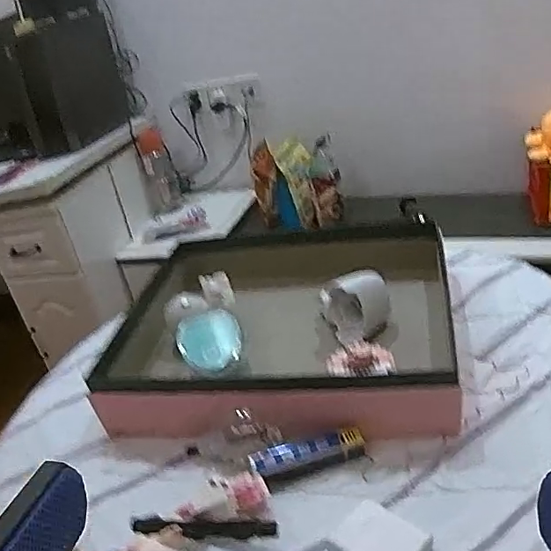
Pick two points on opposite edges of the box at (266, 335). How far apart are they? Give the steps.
Actual size ≈ 30.1 cm
Endpoints: (109, 343), (453, 326)
Size in the image = √((453 - 109)² + (343 - 326)²) = 344 px
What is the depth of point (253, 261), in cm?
58.3
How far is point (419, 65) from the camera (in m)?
1.327
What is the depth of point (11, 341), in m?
2.003
